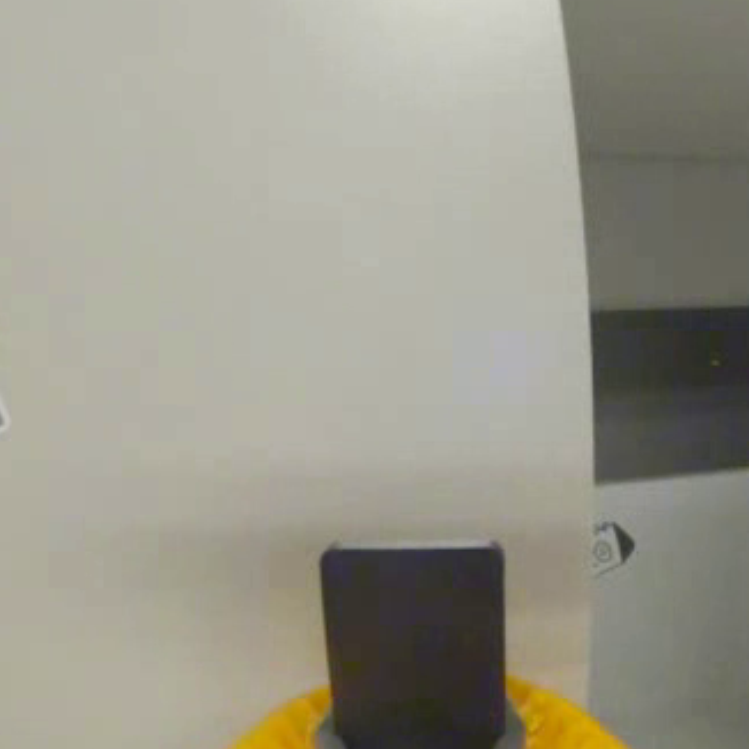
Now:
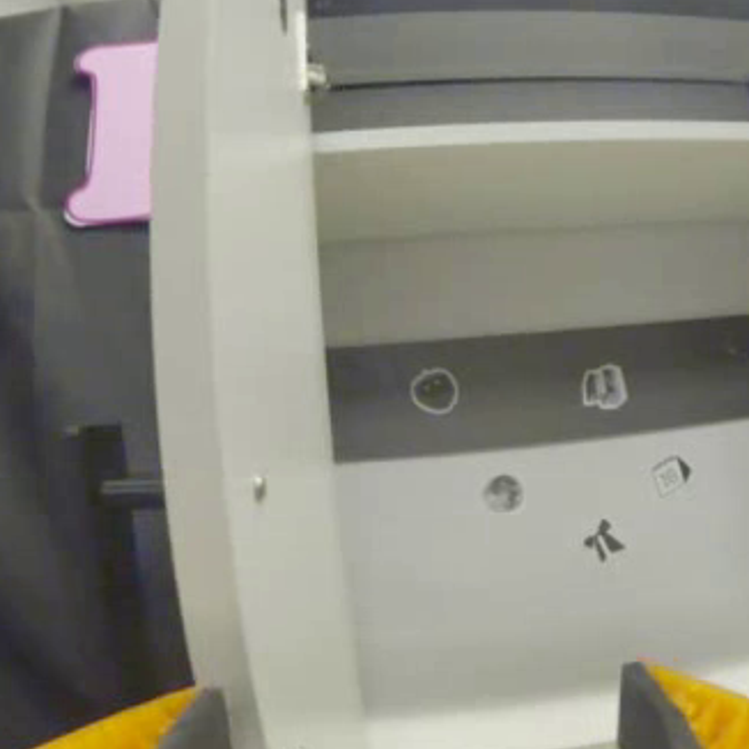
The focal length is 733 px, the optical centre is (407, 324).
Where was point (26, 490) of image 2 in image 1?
out of view
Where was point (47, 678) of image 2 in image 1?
hidden
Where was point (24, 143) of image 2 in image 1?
out of view
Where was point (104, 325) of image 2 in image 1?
hidden
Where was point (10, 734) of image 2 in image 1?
out of view
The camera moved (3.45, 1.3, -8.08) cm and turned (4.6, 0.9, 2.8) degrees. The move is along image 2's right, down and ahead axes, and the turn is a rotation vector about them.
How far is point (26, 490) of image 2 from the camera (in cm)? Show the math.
Same point in image 1: out of view, so can't triangulate
Depth ~ 70.8 cm
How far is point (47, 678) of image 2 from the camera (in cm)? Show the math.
Same point in image 1: hidden, so can't triangulate
Depth ~ 68.0 cm
